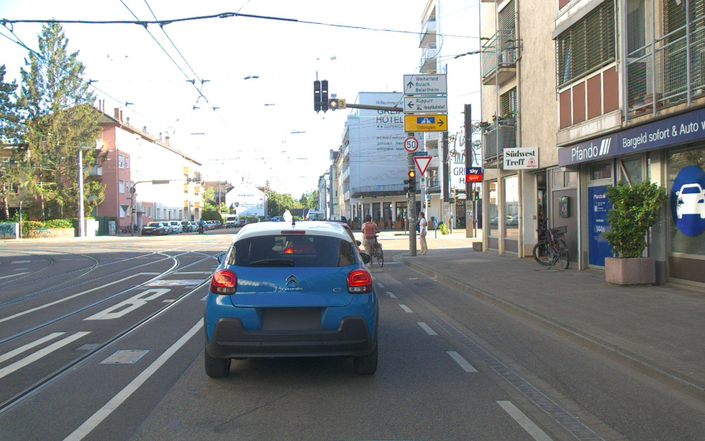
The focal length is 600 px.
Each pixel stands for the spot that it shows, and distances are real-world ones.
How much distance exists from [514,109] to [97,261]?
16070 mm

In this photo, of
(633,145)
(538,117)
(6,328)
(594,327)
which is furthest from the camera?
(538,117)

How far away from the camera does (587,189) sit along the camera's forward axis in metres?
14.7

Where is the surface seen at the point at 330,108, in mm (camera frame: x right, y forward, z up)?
(-848, 22979, 4067)

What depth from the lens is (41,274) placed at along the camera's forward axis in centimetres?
1752

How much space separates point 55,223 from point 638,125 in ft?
189

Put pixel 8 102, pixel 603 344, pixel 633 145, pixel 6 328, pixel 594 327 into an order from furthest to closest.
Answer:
pixel 8 102, pixel 633 145, pixel 6 328, pixel 594 327, pixel 603 344

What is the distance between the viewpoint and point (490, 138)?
66.7 ft

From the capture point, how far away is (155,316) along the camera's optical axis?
9.88 metres

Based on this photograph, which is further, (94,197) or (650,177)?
(94,197)

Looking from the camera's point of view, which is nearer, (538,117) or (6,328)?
(6,328)

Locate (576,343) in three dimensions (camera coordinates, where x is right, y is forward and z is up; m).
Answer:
(2.73, 7.35, -1.43)

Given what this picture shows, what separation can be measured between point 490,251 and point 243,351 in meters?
18.2

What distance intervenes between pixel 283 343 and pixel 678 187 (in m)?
8.91

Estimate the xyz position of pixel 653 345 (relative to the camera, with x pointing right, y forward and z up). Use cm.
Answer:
(333, 666, -132)

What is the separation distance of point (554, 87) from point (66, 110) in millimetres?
55557

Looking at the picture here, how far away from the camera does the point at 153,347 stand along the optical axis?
729 cm

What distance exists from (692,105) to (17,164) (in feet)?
191

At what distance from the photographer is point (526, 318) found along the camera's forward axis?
30.1ft

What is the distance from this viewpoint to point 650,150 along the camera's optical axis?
11849 millimetres

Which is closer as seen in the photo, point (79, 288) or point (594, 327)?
point (594, 327)

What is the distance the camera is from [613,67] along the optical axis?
12149 mm

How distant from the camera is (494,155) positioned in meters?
20.2
